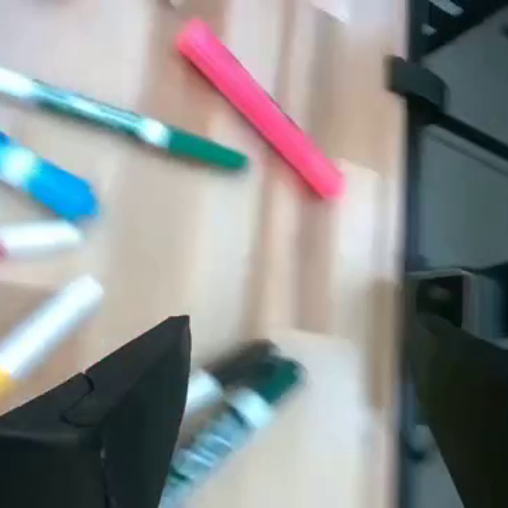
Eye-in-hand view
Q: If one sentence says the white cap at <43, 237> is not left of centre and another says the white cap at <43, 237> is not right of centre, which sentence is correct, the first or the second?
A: the second
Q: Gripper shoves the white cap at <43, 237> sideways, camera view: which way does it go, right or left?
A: left
